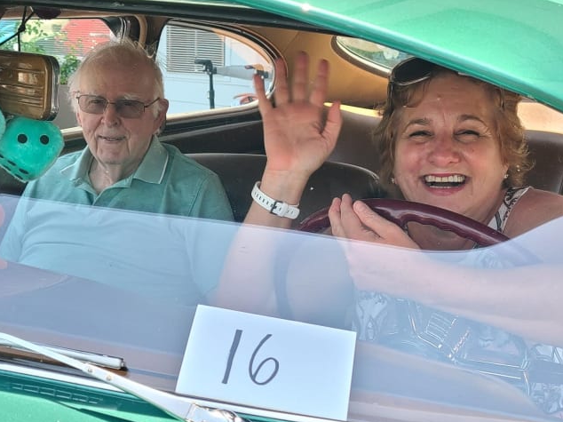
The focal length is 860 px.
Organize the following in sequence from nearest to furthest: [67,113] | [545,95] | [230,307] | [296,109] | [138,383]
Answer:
[545,95]
[138,383]
[230,307]
[296,109]
[67,113]

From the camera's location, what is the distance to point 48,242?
188 centimetres

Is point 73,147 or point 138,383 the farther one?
point 73,147

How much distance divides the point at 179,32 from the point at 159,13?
37 centimetres

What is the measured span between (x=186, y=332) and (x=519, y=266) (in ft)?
1.93

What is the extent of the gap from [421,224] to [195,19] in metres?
0.72

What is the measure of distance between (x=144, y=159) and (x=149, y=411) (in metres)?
1.11

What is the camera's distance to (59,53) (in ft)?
7.43

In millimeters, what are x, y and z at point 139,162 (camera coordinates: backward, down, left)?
(-2264, -129, 374)

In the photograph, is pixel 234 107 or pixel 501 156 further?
pixel 234 107

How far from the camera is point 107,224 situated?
1.78 m

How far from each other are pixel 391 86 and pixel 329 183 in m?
0.29

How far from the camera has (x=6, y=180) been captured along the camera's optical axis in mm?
2017

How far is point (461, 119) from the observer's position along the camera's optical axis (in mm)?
1902

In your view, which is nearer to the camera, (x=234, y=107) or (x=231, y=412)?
(x=231, y=412)

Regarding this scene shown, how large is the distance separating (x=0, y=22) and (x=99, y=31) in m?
0.35

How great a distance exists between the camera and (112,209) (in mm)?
1879

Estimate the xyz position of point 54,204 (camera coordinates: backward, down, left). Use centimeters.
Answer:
(-196, -1, 52)

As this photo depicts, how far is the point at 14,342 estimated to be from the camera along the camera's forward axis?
1326 millimetres

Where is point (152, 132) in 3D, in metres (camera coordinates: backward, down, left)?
(-2.32, -0.21, 0.35)

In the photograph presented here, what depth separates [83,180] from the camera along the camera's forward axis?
2161 mm

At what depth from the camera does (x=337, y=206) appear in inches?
71.2

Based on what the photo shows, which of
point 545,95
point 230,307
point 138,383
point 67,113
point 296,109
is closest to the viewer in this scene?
point 545,95
